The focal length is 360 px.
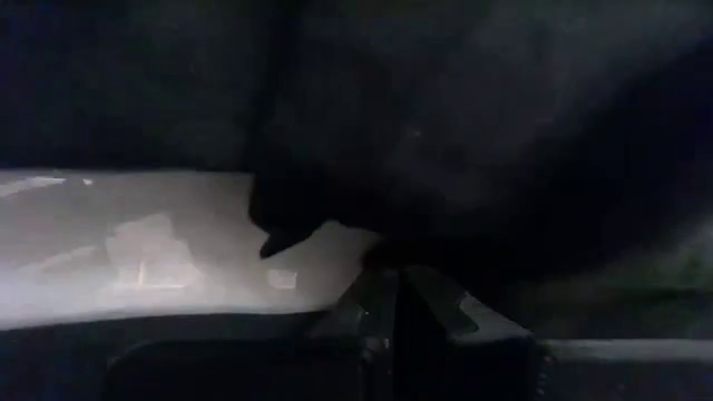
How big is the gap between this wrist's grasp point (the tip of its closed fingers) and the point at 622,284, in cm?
8.0

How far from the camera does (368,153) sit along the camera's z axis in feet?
0.29

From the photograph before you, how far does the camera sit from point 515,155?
0.337 feet

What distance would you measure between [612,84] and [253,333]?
0.12m

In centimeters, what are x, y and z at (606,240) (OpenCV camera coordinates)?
(7.9, 1.3, 11.7)

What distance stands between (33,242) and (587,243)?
14.6 centimetres

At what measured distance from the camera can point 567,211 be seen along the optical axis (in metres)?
0.11

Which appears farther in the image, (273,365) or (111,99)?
(111,99)

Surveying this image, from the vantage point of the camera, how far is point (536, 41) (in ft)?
0.30

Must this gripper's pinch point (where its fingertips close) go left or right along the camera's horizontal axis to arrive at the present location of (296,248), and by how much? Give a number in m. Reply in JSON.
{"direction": "left", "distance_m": 0.028}

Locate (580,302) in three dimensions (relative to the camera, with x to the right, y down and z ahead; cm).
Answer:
(7.4, 3.4, 12.3)

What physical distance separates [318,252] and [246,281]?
0.02 meters

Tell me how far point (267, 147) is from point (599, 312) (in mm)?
124

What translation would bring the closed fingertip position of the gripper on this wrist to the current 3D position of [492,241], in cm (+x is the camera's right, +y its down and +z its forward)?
(2.9, -0.6, 0.1)

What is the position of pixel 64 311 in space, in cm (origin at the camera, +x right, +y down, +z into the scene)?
(-6.5, 2.4, 7.8)

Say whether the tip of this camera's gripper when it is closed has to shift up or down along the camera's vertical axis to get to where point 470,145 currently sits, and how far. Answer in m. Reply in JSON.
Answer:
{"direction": "up", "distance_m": 0.034}

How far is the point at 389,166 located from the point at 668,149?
0.294 ft

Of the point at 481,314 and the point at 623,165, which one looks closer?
the point at 481,314

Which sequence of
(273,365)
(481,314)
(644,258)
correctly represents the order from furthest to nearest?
(644,258) → (481,314) → (273,365)

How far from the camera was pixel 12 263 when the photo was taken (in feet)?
0.24

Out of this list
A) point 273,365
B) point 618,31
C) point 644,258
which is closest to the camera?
point 273,365

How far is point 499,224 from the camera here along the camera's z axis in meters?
0.11

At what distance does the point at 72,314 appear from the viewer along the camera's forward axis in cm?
7.8

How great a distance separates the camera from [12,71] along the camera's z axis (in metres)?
0.06

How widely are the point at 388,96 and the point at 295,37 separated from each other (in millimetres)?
24

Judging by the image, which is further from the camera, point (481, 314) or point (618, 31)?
point (618, 31)

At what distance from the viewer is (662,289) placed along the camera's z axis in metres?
0.12
